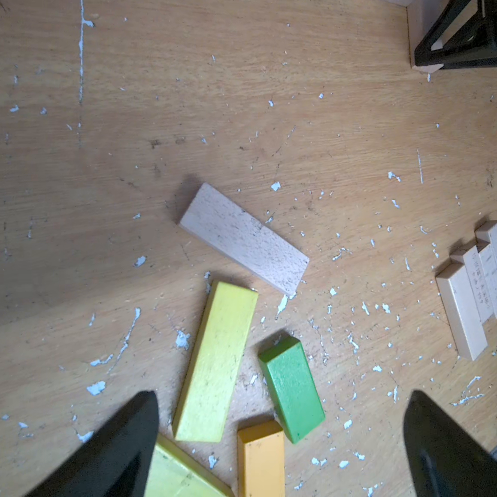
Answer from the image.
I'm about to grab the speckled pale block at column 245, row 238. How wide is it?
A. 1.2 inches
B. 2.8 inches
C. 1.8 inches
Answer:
A
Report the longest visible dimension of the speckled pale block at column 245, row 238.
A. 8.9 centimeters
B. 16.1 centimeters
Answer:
A
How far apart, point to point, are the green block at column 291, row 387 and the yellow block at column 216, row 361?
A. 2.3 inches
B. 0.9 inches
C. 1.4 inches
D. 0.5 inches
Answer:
A
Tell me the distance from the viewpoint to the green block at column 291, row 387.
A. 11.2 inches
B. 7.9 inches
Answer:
B
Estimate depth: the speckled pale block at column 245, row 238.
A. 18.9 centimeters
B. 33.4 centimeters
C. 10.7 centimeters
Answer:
A
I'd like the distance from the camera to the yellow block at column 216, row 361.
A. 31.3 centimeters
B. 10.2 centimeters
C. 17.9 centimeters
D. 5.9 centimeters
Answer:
C
